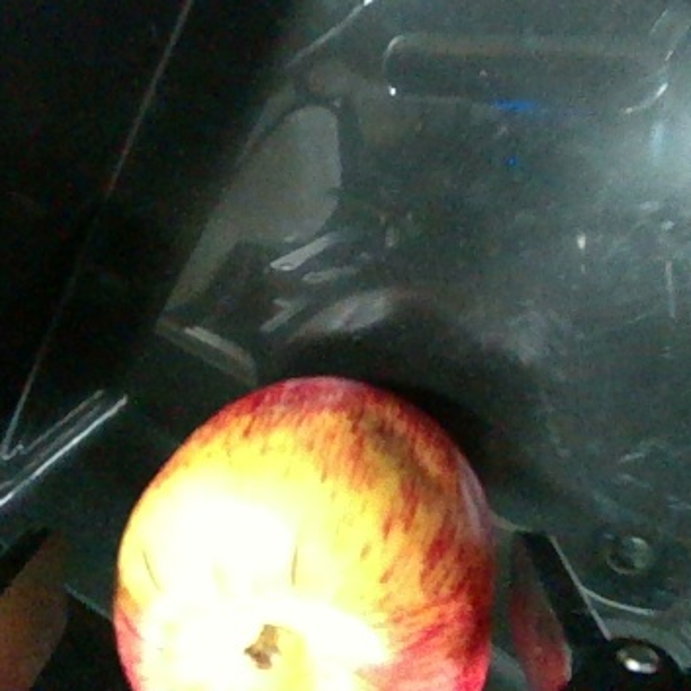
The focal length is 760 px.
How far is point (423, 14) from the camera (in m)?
0.155
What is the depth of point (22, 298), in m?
0.178
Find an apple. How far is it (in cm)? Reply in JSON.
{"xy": [306, 576], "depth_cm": 12.1}
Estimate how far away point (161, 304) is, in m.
0.190
